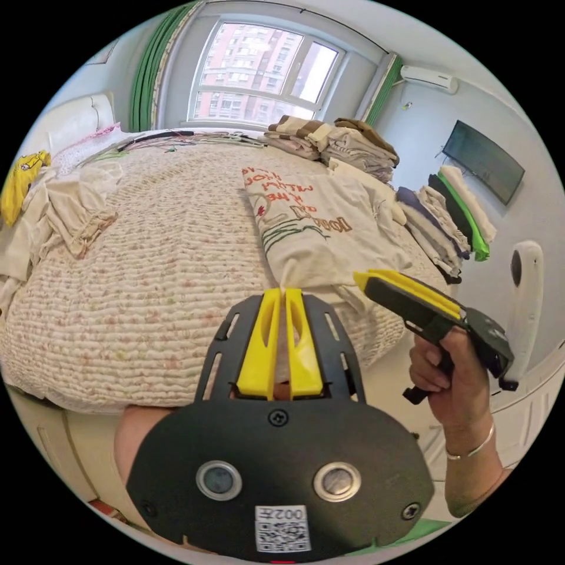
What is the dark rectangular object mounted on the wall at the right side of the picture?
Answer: It is a flat-screen television.
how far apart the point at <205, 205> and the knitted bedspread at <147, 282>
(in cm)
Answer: 20.0 cm
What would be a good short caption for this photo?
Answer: Folding clothes on a bed with handheld grippers
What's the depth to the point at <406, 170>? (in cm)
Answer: 161.3 cm
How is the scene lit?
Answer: Brightly, with daylight from the window
